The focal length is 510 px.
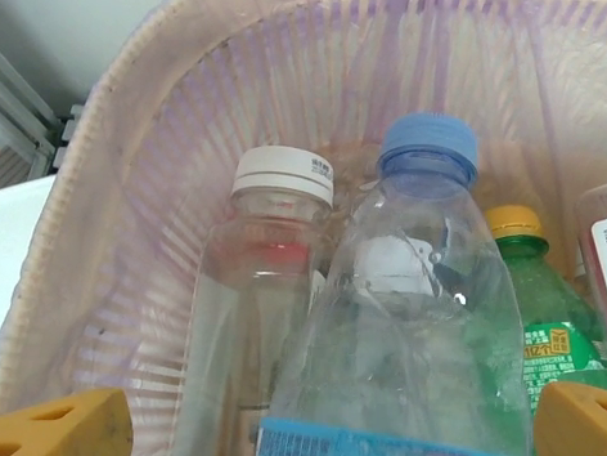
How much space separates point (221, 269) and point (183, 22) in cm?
9.0

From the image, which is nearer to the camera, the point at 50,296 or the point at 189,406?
the point at 50,296

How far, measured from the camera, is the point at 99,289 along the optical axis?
13.4 cm

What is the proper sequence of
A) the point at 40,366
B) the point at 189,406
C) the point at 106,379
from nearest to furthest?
the point at 40,366
the point at 106,379
the point at 189,406

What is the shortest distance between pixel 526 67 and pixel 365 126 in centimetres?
6.9

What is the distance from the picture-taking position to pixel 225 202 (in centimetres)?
20.3

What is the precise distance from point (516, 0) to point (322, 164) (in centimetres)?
9.2

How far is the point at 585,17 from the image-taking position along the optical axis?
17.1cm

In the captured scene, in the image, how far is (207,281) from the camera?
0.628ft

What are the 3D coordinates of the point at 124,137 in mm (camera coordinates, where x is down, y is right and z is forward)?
(-25, -50, 142)

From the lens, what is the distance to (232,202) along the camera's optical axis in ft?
0.65

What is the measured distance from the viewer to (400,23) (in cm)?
17.8

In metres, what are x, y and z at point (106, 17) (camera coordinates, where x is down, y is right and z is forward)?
(-0.178, -0.167, 0.430)

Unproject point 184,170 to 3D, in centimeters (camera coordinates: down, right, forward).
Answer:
(-2.0, -4.0, 17.4)

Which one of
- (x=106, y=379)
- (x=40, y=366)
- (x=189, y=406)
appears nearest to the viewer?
(x=40, y=366)

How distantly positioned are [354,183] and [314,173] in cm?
3.2

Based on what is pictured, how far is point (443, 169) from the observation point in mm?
166

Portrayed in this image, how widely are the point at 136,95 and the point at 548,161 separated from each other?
0.18 m

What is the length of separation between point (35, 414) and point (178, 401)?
9.3cm

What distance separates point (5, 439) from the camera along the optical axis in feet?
0.24

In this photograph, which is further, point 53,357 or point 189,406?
point 189,406

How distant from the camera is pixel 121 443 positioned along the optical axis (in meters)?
0.09

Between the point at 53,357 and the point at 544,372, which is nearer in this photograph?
the point at 53,357
